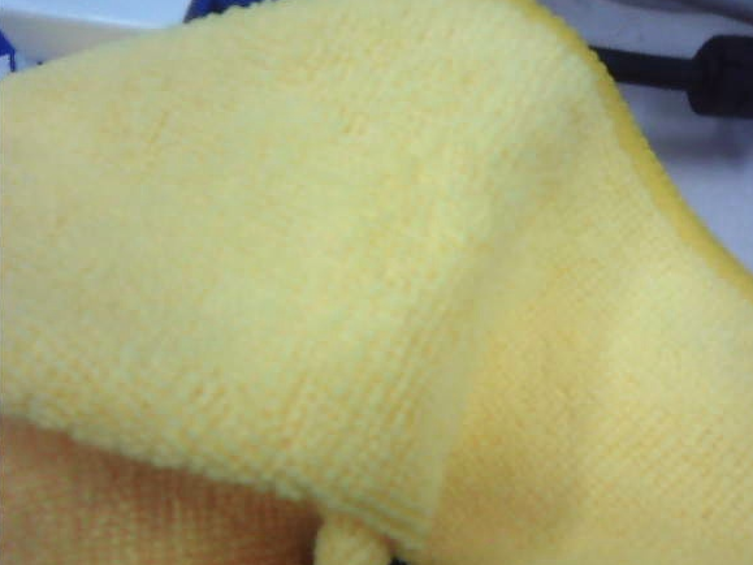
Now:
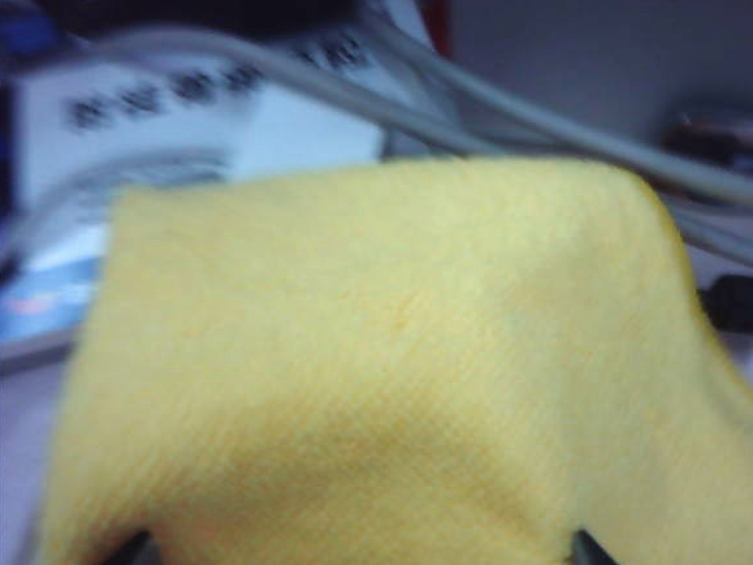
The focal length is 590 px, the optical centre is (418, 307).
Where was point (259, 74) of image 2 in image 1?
out of view
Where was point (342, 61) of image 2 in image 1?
out of view
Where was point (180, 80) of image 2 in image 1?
out of view
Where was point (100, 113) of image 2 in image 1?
out of view
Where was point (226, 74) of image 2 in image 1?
out of view
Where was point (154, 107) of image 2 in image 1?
out of view
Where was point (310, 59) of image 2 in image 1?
out of view
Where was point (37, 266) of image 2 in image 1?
out of view
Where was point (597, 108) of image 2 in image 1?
out of view
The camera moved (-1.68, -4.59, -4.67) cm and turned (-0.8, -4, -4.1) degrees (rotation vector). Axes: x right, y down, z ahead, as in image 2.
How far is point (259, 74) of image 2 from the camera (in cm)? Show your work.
Match in image 1: out of view, so can't triangulate
Estimated depth ≈ 19.4 cm
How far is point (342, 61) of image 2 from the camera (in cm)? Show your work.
Match in image 1: out of view, so can't triangulate
Estimated depth ≈ 19.4 cm
